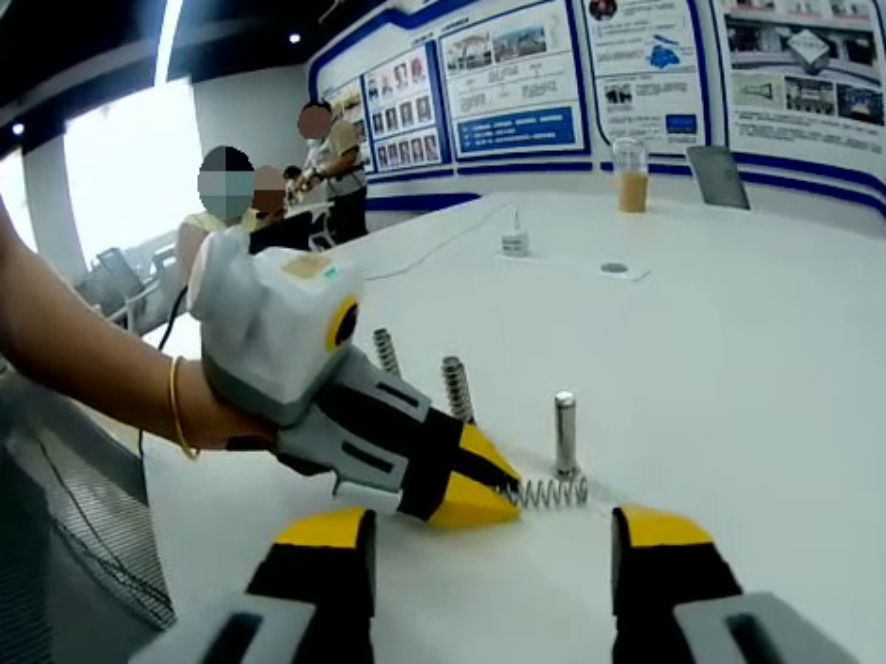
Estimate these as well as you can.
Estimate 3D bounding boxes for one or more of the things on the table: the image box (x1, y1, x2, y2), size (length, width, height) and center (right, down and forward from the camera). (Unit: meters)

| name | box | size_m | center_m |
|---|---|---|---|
| silver metal pin | [555, 391, 579, 480] | [0.011, 0.008, 0.058] | [0.068, 0.062, 0.208] |

